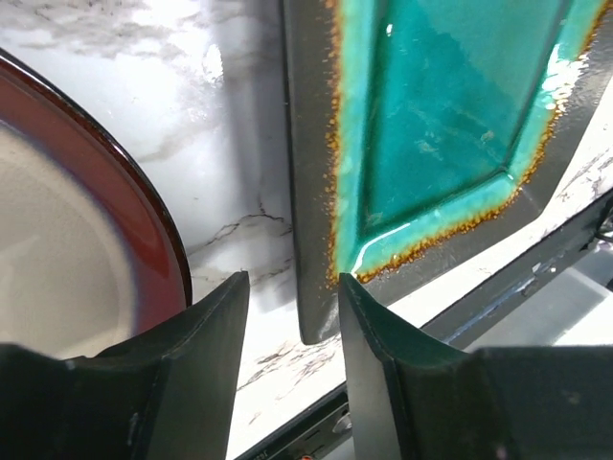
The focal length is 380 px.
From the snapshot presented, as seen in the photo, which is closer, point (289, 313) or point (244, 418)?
point (289, 313)

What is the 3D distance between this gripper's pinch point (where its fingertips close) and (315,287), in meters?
0.03

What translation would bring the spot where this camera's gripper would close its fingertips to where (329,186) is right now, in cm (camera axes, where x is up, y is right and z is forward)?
(3.7, 1.4, -0.3)

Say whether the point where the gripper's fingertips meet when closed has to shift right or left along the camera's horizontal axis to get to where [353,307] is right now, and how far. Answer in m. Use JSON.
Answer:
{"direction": "right", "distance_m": 0.019}

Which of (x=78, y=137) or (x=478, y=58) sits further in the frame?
(x=478, y=58)

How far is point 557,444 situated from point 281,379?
242 mm

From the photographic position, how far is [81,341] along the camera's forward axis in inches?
5.25

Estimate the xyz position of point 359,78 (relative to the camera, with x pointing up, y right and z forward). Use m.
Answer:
(0.055, 0.018, 0.131)

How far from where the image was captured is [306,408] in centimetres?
30.5

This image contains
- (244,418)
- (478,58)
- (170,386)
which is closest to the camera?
(170,386)

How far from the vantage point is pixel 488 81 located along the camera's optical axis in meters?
0.18

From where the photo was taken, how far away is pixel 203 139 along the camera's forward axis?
0.13 meters

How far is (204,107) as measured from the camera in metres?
0.12

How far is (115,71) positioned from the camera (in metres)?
0.10

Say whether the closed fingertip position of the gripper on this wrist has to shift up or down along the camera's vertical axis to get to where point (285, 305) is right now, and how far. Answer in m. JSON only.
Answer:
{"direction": "down", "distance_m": 0.020}

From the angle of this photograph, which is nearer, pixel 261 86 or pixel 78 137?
pixel 78 137

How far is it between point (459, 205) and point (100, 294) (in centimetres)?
19.2

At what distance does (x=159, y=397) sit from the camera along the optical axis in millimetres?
63

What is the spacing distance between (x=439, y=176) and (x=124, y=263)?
15.7 centimetres

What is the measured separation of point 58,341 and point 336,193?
0.374 feet

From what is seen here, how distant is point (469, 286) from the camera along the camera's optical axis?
0.36 metres

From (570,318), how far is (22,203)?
1.01 m

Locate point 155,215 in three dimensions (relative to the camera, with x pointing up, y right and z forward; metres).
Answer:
(0.006, -0.044, 0.107)

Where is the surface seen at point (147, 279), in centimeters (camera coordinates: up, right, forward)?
(-1.5, -5.6, 12.8)

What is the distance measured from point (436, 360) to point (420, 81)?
12.4 cm

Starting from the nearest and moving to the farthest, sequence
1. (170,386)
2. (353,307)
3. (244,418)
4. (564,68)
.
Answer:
(170,386) → (353,307) → (564,68) → (244,418)

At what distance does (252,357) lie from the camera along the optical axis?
0.715ft
